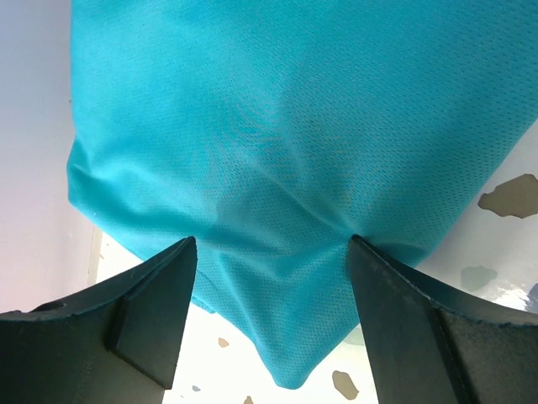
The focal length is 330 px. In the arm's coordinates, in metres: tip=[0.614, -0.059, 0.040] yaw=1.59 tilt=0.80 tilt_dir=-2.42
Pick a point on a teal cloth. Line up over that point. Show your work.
Teal cloth: pixel (270, 130)
Where the gripper would land: (279, 242)
Error right in the picture ≈ -0.005 m
Error up in the picture ≈ 0.050 m
Picture right, in the arm's axes = (cos(yaw), sin(yaw)) = (cos(1.59), sin(1.59)) = (-0.019, 1.000)
Picture up, in the arm's axes = (-sin(yaw), cos(yaw)) = (-1.000, -0.019)
Move = error right * picture right + error up * picture up = -0.005 * (-0.019, 1.000) + 0.050 * (-1.000, -0.019) = (-0.050, -0.006) m
New position = tip + move = (0.614, -0.059) + (-0.050, -0.006) = (0.564, -0.065) m
Length of the move = sqrt((-0.050)^2 + (-0.006)^2) = 0.050 m
Lined up already (within 0.02 m)? 0.050 >= 0.02, so no
